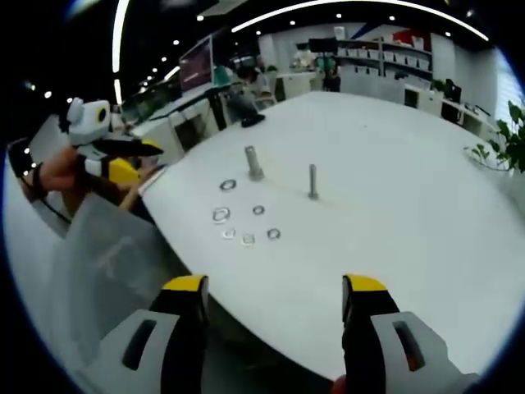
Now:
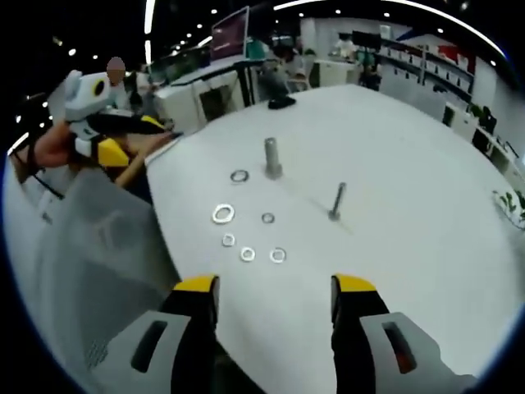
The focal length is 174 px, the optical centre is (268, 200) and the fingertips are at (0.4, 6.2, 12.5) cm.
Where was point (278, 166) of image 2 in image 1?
[259, 169]
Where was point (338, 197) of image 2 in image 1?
[312, 178]
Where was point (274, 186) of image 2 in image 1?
[259, 186]
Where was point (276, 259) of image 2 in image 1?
[272, 237]
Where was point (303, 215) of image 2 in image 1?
[287, 202]
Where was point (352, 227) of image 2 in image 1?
[331, 202]
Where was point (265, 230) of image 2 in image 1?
[258, 219]
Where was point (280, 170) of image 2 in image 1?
[262, 173]
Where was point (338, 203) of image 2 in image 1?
[314, 184]
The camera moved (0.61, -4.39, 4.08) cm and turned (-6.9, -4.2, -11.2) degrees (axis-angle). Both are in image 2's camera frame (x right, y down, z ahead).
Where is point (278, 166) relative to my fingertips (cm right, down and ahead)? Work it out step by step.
Same point in image 1: (259, 169)
Lens distortion: small
Corrected for the turn = (259, 169) rotated by (6.9, 4.2, 11.2) degrees = (280, 147)
Disparity in y = 147 - 166 = -19 px
Pixels from centre = 147 - 200 = -53 px
Depth = (focal length · move down - pixels from centre · move ahead) / disparity = (174 · (-4.39) - (-53) · 4.08) / (-19) = (-763.86 - (-216.24)) / (-19) = -547.62 / (-19) = 28.8 cm
Right of the camera = (x - centre x) · depth / focal length = (278 - 268) · 28.8 / 174 = 1.7 cm
Down from the camera = (y - centre y) · depth / focal length = (166 - 200) · 28.8 / 174 = -5.6 cm
From the fingertips = (right, down, depth) - fingertips = (1.7, -5.6, 28.8) - (0.4, 6.2, 12.5) = (1.3, -11.8, 16.3) cm
Would the fingertips close on that exact spot? no
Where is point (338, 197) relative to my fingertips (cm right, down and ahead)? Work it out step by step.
Same point in image 1: (312, 178)
Lens distortion: small
Corrected for the turn = (312, 178) rotated by (6.9, 4.2, 11.2) degrees = (333, 166)
Disparity in y = 166 - 197 = -31 px
Pixels from centre = 166 - 200 = -34 px
Depth = (focal length · move down - pixels from centre · move ahead) / disparity = (174 · (-4.39) - (-34) · 4.08) / (-31) = (-763.86 - (-138.72)) / (-31) = -625.14 / (-31) = 20.2 cm
Right of the camera ≈ 8.6 cm
Down from the camera ≈ -0.4 cm
From the fingertips = (right, down, depth) - fingertips = (8.6, -0.4, 20.2) - (0.4, 6.2, 12.5) = (8.2, -6.6, 7.7) cm
Would the fingertips close on that exact spot? no
